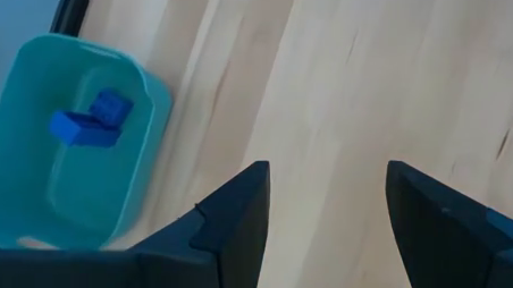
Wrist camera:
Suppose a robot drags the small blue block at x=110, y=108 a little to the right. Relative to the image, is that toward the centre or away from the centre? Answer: toward the centre
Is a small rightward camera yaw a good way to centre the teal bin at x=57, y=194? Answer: no
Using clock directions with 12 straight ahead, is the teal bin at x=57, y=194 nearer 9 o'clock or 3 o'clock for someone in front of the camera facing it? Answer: 3 o'clock
